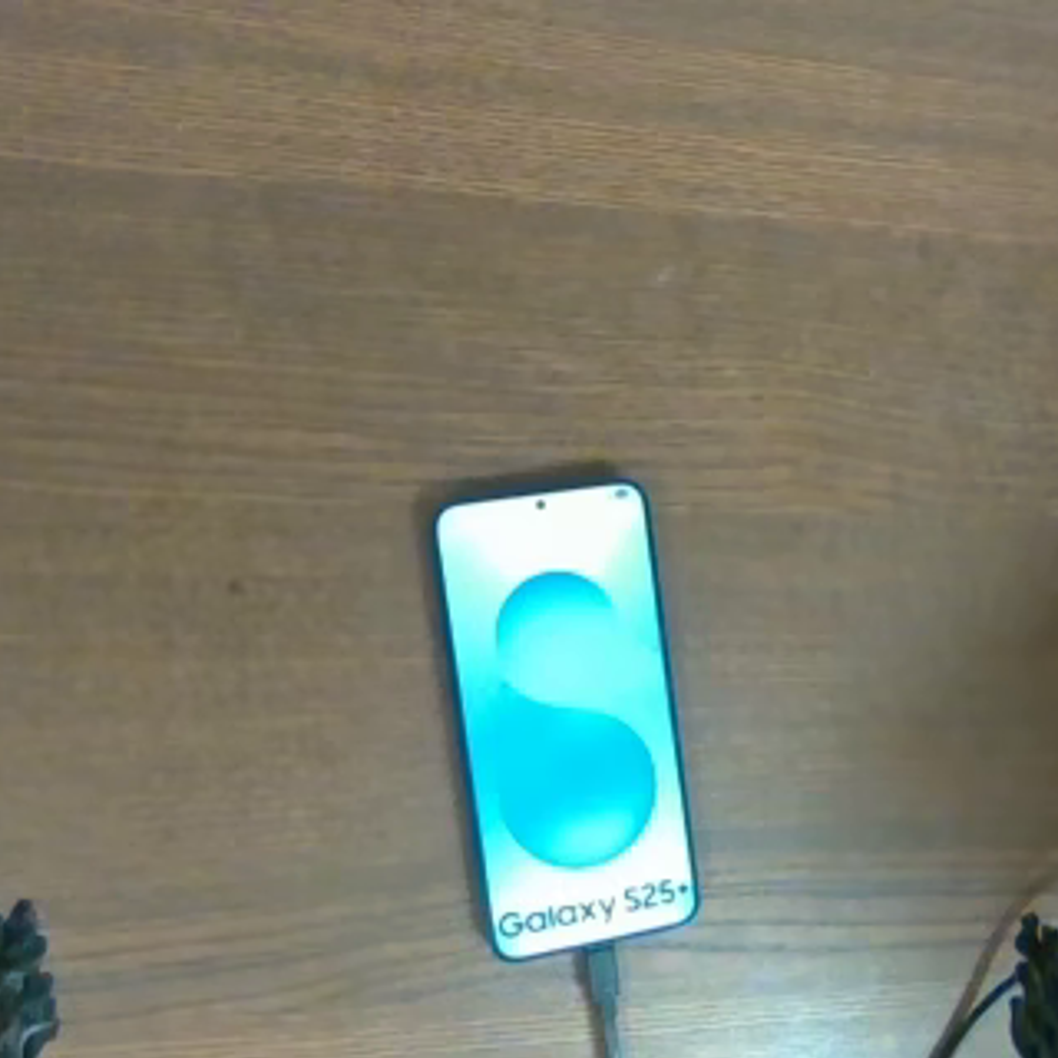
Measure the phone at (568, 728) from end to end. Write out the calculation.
Actual size ≈ 15.6 cm
Opposite edges: (537, 490), (596, 940)
Apparent size = √((596 - 537)² + (940 - 490)²) = 454 px
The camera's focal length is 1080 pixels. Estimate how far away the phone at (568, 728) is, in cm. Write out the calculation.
Distance = focal length · actual size / apparent size = 1080 · 15.6 / 454 = 37.1 cm
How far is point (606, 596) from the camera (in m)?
0.368
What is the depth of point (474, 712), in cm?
36.0
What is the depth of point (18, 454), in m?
0.334
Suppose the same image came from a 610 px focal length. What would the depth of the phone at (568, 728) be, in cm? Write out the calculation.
Distance = focal length · actual size / apparent size = 610 · 15.6 / 454 = 21.0 cm
